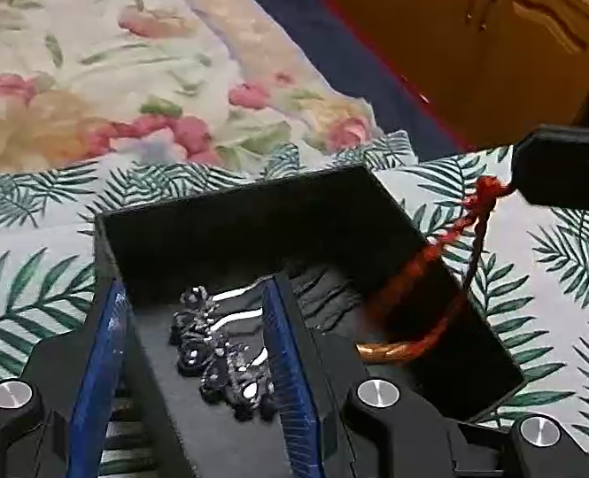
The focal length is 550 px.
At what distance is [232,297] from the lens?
0.239 meters

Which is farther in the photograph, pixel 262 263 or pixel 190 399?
pixel 262 263

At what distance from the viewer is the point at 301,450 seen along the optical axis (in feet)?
0.272

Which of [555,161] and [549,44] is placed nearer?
[555,161]

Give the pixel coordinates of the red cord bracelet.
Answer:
(432,270)

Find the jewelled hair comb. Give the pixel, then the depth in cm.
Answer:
(220, 354), 21.7 cm

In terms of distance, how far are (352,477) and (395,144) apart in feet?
2.568

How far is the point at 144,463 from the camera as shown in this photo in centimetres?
19.2

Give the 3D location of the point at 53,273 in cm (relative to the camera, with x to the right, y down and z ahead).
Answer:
(-10.7, 1.8, 23.0)

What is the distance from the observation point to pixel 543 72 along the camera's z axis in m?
1.243

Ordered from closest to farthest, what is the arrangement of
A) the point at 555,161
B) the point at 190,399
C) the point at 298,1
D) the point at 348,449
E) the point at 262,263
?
the point at 348,449, the point at 555,161, the point at 190,399, the point at 262,263, the point at 298,1

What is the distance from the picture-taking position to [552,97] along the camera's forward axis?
4.084 ft

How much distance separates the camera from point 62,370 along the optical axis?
0.087 metres

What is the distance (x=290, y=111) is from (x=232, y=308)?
66.2cm

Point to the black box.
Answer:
[392,212]

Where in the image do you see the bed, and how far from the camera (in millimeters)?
(20, 49), 803 millimeters

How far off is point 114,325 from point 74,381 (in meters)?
0.021

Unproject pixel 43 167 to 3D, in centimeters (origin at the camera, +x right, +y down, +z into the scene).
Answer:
(-31.3, -8.5, 62.8)

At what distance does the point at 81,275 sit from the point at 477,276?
0.710 feet

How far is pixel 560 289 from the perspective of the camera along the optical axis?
32.0cm

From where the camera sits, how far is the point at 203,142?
0.735 meters
